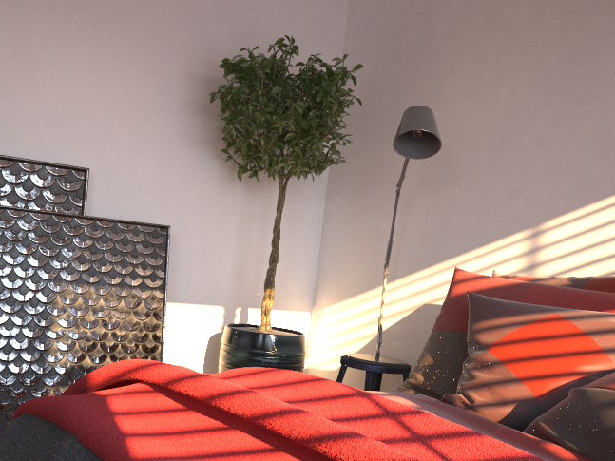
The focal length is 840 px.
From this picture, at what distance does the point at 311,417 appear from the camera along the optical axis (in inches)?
64.0

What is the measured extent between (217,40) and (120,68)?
59cm

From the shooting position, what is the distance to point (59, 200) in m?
3.90

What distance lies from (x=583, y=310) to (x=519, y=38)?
5.11ft

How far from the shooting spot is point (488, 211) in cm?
395

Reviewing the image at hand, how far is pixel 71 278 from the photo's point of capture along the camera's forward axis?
384 cm

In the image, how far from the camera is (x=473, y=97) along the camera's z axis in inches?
162

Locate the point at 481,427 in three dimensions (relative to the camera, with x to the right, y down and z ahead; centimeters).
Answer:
(49, 56, 241)

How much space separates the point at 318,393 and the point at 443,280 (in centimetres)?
211

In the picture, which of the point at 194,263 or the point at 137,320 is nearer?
the point at 137,320

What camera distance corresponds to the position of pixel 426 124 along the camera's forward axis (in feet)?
11.3

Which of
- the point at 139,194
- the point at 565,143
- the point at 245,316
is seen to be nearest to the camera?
the point at 565,143

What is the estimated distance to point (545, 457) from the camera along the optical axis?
2182 millimetres

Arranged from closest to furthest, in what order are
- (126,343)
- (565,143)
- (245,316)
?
(565,143)
(126,343)
(245,316)

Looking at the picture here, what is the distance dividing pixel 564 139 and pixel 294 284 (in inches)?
70.1

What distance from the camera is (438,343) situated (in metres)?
3.09

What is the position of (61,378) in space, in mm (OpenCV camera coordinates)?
(-1130, 681, 3765)

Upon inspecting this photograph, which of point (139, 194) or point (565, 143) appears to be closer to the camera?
point (565, 143)

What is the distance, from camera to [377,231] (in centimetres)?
454

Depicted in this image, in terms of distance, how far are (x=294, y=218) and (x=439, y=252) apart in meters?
0.99

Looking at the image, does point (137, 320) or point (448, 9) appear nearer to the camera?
point (137, 320)

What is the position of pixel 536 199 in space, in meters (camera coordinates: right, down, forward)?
(0.98, -0.13, 3.74)

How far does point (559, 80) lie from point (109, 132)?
6.85ft
